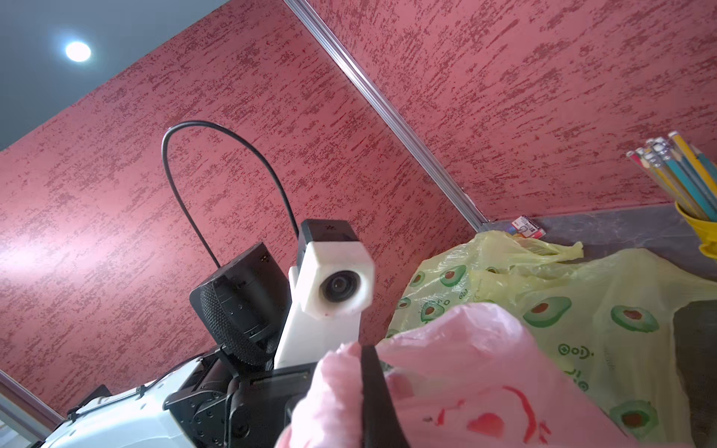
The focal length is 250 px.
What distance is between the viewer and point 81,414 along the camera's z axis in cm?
26.9

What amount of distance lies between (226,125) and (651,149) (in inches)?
30.18

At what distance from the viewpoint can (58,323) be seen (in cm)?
52.4

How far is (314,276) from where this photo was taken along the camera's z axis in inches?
4.46

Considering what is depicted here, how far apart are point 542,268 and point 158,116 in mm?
871

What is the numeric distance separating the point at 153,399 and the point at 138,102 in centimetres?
63.9

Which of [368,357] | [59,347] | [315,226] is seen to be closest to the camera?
[368,357]

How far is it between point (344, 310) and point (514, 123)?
0.58 metres

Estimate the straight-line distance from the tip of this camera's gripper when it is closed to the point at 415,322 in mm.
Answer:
583

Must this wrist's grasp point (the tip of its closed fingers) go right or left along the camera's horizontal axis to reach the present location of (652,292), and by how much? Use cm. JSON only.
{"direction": "right", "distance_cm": 37.4}

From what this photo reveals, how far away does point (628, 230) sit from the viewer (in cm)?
43.7

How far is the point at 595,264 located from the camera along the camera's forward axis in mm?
400

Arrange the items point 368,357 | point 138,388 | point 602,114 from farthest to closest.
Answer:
point 602,114 > point 138,388 > point 368,357

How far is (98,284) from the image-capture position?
1.791 feet

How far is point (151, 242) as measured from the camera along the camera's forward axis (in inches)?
22.78

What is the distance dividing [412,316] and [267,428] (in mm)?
575

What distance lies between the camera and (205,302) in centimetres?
19.5

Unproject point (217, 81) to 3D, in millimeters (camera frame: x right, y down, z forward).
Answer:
(-350, -330, 645)

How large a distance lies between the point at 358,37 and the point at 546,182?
1.869 ft

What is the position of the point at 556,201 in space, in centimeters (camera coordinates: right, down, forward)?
(47.8, -3.9, 59.2)

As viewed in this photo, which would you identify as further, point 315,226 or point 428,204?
point 428,204

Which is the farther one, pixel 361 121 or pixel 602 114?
pixel 361 121

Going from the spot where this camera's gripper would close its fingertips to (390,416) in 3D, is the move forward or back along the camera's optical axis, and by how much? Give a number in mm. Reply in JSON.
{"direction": "back", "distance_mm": 30}

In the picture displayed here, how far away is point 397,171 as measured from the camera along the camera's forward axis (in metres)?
0.78

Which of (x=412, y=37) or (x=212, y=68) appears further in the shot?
(x=212, y=68)

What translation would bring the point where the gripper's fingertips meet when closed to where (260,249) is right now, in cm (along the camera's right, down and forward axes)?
(-7.8, -2.8, 11.2)

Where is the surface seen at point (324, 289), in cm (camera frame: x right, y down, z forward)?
(-1.5, 3.2, 12.3)
